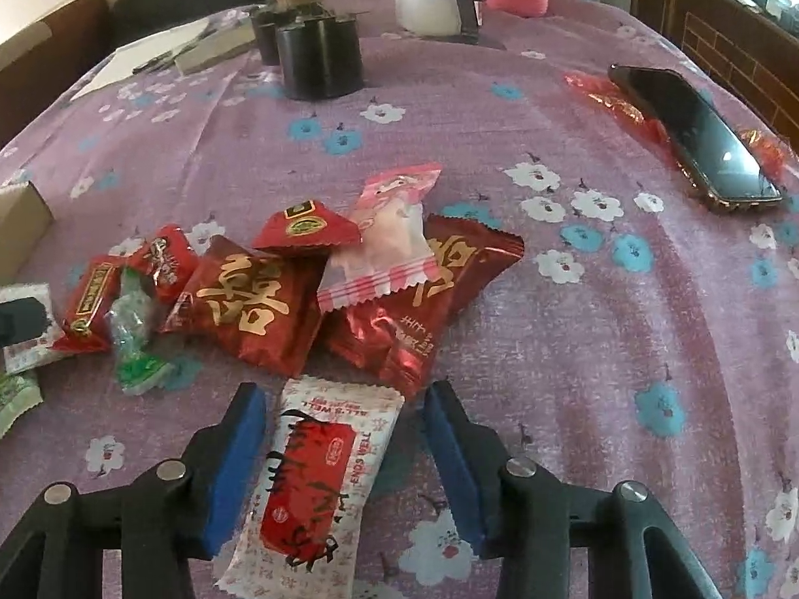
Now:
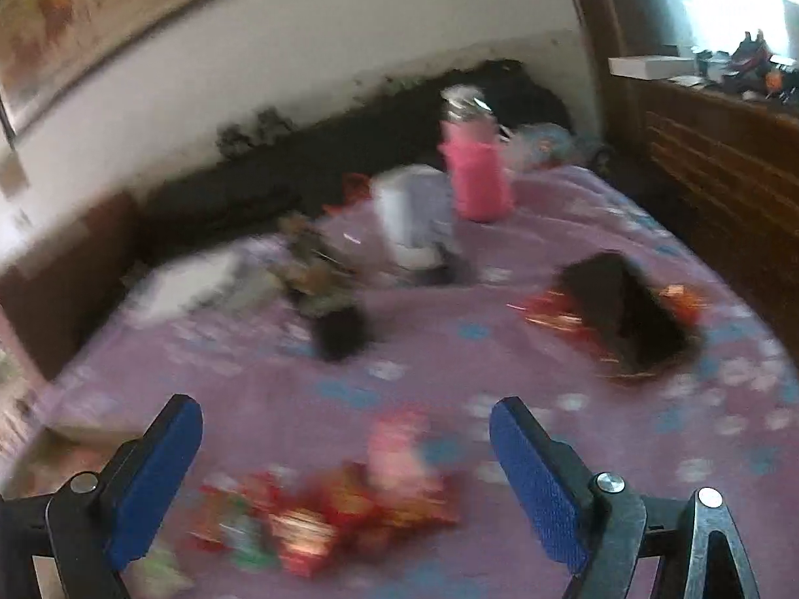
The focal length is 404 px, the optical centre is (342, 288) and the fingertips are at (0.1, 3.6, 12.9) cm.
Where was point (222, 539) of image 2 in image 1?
[103, 333]
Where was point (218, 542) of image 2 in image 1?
[95, 338]
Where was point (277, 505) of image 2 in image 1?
[187, 277]
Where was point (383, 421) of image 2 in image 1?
[370, 170]
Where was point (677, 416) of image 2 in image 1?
[769, 273]
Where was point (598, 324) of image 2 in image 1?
[670, 128]
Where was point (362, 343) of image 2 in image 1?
[351, 87]
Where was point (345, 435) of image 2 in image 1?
[310, 183]
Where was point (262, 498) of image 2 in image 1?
[168, 267]
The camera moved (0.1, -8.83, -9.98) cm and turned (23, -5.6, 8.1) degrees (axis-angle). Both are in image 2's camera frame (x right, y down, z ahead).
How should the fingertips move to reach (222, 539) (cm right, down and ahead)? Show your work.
Same point in image 1: (103, 333)
Lens distortion: noticeable, but triangulation still works here
Corrected for the turn = (103, 333) rotated by (-23, 5.6, -8.1) degrees = (144, 543)
Shift in x = 144 - 222 = -78 px
Pixels from centre = 144 - 342 = -198 px
Depth = (focal length · move right - pixels from centre · move ahead) / shift = (404 · 0.1 - (-198) · (-9.98)) / (-78) = (40.4 - 1976.04) / (-78) = -1935.64 / (-78) = 24.8 cm
Right of the camera ≈ -8.9 cm
Down from the camera ≈ 18.6 cm
Offset = (right, down, depth) - fingertips = (-8.9, 18.6, 24.8) - (0.1, 3.6, 12.9) = (-9.0, 15.0, 11.9) cm
Between the fingers? no
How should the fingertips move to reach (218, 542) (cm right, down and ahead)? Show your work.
Same point in image 1: (95, 338)
Lens distortion: noticeable, but triangulation still works here
Corrected for the turn = (95, 338) rotated by (-23, 5.6, -8.1) degrees = (135, 551)
Shift in x = 135 - 218 = -83 px
Pixels from centre = 135 - 342 = -207 px
Depth = (focal length · move right - pixels from centre · move ahead) / shift = (404 · 0.1 - (-207) · (-9.98)) / (-83) = (40.4 - 2065.86) / (-83) = -2025.46 / (-83) = 24.4 cm
Right of the camera ≈ -9.2 cm
Down from the camera ≈ 18.7 cm
Offset = (right, down, depth) - fingertips = (-9.2, 18.7, 24.4) - (0.1, 3.6, 12.9) = (-9.3, 15.1, 11.5) cm
Between the fingers? no
